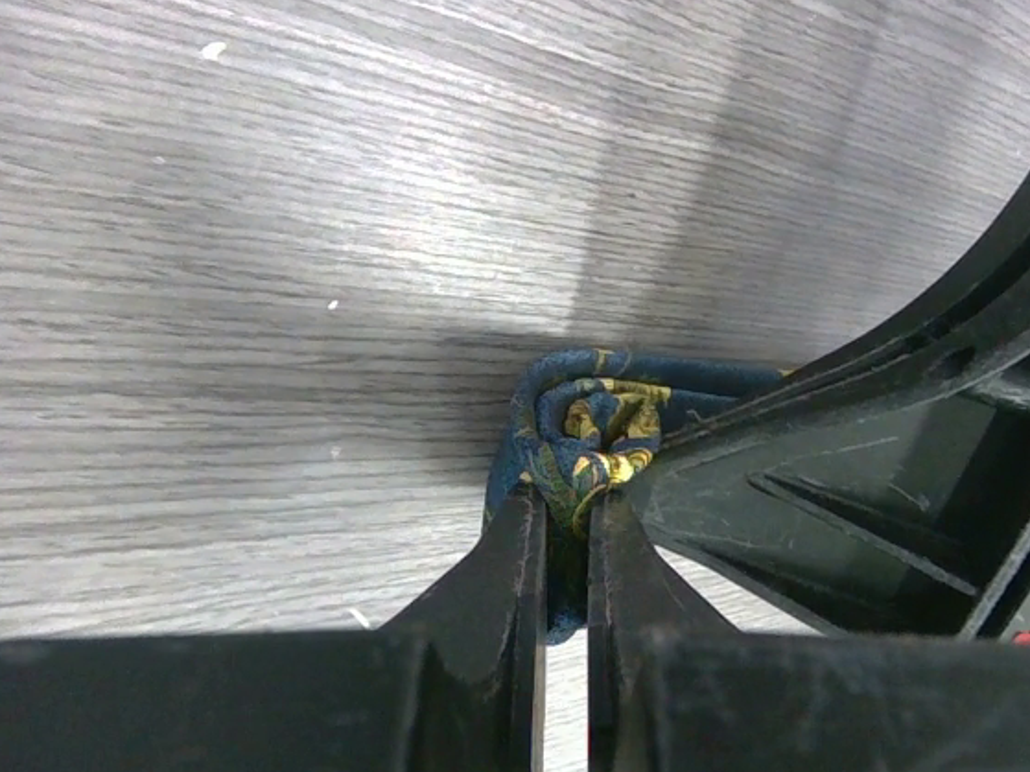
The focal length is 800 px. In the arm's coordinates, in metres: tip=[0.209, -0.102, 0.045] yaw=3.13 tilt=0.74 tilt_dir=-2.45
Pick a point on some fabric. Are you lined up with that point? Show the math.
Fabric: at (601, 400)
Spot straight below the gripper: (486, 443)
Gap right in the picture ≈ 0.019 m
Gap up in the picture ≈ 0.011 m
Picture right, in the arm's axes = (cos(yaw), sin(yaw)) = (cos(3.13), sin(3.13)) = (-1.000, 0.012)
Picture up, in the arm's axes = (-sin(yaw), cos(yaw)) = (-0.012, -1.000)
Move = gap right · picture right + gap up · picture up = 0.019 · (-1.000, 0.012) + 0.011 · (-0.012, -1.000) = (-0.019, -0.011) m
Target = tip + move = (0.209, -0.102) + (-0.019, -0.011) = (0.190, -0.113) m
Distance to move = √((-0.019)² + (-0.011)²) = 0.022 m
Lined up (within 0.02 m)? 0.022 ≥ 0.02, so no
